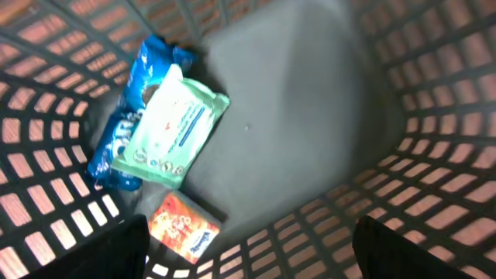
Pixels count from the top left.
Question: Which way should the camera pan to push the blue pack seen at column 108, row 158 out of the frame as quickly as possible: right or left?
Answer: right

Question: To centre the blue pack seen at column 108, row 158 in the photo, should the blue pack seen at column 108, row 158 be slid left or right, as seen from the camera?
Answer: right

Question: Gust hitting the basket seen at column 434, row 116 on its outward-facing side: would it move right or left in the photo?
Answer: left

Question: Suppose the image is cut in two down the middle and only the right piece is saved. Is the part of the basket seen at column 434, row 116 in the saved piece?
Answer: yes

